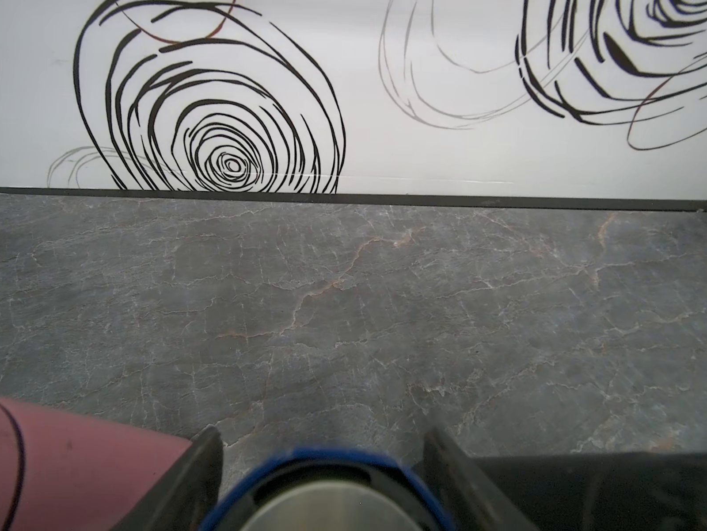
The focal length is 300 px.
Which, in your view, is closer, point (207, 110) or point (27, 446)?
point (27, 446)

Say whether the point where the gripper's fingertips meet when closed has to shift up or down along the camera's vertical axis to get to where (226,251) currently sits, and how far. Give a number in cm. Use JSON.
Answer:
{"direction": "up", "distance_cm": 6.7}

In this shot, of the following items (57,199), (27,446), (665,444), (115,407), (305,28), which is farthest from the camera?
(57,199)

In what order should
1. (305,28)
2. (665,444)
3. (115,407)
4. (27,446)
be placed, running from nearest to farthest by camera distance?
(27,446)
(115,407)
(305,28)
(665,444)

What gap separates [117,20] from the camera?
0.852ft

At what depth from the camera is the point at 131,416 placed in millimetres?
243

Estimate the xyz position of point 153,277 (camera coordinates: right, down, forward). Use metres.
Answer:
(-0.223, 0.012, 0.310)

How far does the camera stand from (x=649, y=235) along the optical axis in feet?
1.462

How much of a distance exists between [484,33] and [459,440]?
0.363 metres

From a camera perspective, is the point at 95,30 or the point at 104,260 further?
the point at 104,260

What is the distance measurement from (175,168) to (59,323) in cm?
21.7

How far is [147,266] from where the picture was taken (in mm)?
315

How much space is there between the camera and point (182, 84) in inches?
12.17

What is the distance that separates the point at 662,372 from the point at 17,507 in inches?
19.55

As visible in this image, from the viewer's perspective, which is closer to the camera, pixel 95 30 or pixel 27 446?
pixel 27 446

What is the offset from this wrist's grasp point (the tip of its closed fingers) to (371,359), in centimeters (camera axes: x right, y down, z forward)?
(2.7, 3.8, 20.8)

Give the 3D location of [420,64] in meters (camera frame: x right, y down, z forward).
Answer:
(0.068, -0.197, 0.322)

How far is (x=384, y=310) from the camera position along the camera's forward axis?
1.087ft

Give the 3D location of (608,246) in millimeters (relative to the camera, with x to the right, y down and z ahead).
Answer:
(332, -23, 425)

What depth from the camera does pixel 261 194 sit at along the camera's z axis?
0.405m

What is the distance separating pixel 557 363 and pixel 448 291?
0.411 ft

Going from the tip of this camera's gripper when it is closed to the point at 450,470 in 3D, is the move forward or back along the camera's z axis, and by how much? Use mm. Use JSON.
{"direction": "back", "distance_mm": 18}

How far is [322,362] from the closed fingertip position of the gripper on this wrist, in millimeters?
204

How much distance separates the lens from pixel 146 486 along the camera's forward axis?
13.8cm

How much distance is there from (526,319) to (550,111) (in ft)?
0.763

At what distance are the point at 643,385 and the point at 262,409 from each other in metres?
0.385

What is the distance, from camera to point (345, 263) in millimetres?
355
